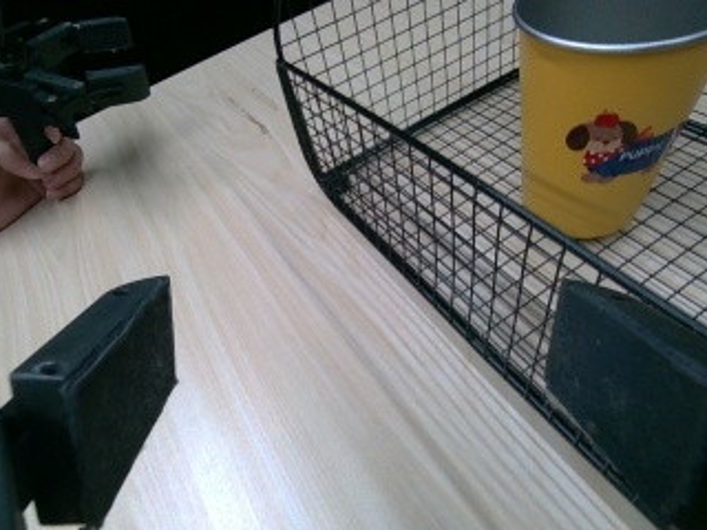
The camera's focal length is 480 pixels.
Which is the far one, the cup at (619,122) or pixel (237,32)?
Pixel (237,32).
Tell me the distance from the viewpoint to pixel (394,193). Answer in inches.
13.1 inches.
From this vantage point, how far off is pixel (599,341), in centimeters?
8.7 centimeters.
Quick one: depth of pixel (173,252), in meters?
0.333 meters.
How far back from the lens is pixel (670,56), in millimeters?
178 millimeters.
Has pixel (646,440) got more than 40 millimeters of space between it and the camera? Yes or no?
Yes.
